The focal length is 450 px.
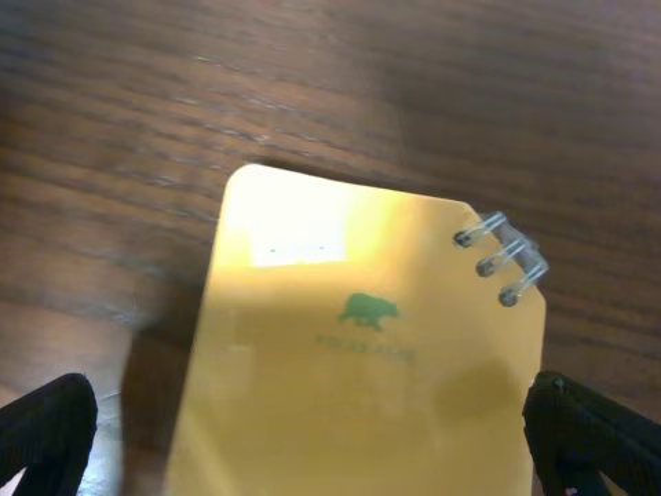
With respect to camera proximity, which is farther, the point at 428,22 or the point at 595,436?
the point at 428,22

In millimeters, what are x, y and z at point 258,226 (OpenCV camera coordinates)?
(-19, -6, 116)

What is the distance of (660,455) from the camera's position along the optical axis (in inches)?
2.62

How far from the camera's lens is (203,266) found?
0.379 ft

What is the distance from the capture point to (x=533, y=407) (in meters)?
0.09

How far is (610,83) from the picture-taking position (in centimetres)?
13.9

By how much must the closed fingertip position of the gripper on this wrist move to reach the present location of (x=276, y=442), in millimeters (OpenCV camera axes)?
(-8, 13, 14)

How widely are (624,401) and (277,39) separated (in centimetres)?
13.8

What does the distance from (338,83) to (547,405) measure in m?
0.10

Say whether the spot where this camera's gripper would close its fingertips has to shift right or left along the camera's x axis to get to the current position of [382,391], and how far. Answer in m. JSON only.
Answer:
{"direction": "right", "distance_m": 0.019}

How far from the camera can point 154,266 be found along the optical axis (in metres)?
0.11

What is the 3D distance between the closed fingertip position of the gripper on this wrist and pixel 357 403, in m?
0.02

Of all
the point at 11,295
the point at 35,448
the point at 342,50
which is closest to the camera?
the point at 35,448

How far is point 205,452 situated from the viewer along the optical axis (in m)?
0.11

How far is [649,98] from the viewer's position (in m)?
0.14

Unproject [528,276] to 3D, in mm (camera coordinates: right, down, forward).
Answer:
(54, 8, 124)

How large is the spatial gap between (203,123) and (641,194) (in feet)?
0.41

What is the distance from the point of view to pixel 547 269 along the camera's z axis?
12.6 cm

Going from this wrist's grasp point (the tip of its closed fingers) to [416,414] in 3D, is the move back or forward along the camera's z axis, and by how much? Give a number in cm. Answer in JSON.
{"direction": "forward", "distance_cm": 1.8}

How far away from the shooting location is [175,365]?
0.362 feet

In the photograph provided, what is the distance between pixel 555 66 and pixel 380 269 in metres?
0.08

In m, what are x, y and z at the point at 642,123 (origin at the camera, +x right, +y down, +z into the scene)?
(0.093, -0.037, 0.137)

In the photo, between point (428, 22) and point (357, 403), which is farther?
point (428, 22)

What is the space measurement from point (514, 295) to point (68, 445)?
4.35 inches

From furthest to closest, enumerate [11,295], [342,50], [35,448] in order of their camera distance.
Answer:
[342,50] > [11,295] > [35,448]

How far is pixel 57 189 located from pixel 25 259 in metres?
0.02
